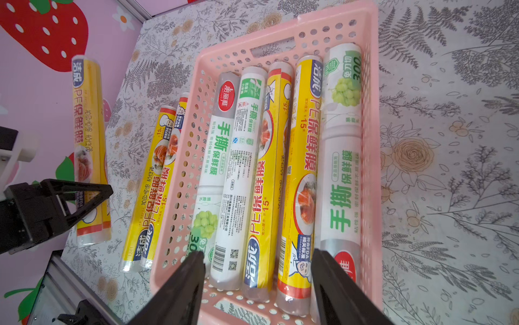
the pale-pink basket at <332, 26> offset from fingertips along pointing direction: 20.6 centimetres
end effector approach offset of the PE-marked yellow roll at <143, 210>: 20.8 centimetres
the pale-pink basket at <332, 26> lateral displacement relative to the gripper: Right 9.2 centimetres
side offset from the fingertips to the PE-marked yellow roll at <143, 210>: Left 21.9 centimetres
